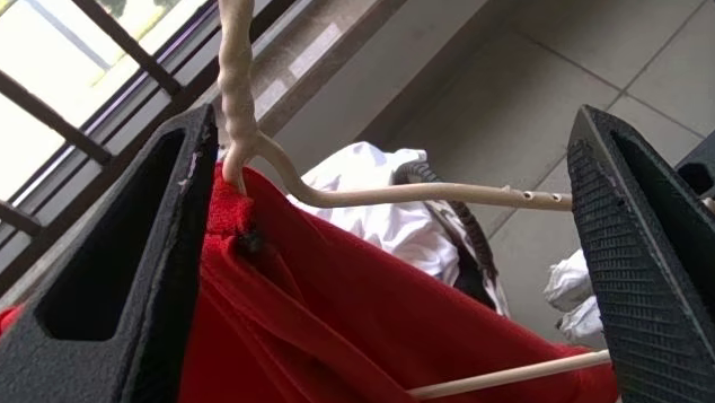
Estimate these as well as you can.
Find the real distance, not the image one, between point 588,16 and point 282,115. Give it in centimetres. Around 54.4 cm, point to point.
how far apart point 305,11 and point 186,88
Give it in centimetres. Best guess: 20.3 cm.
How far is point 164,68 located from point 275,20 (centimetres)? Around 16.5 cm, point to point.
Along the viewing direction, how far away is point 588,16 (centimetres)? About 118.1 cm.
Give the depth of point 186,88 relative to the camera. Give it in centimetres. Roughly 95.0 cm from the viewpoint.
Estimate the extra distance from the camera to point 282,115 compared with point 36,88. Give it in centimetres. Approximately 13.3 cm.
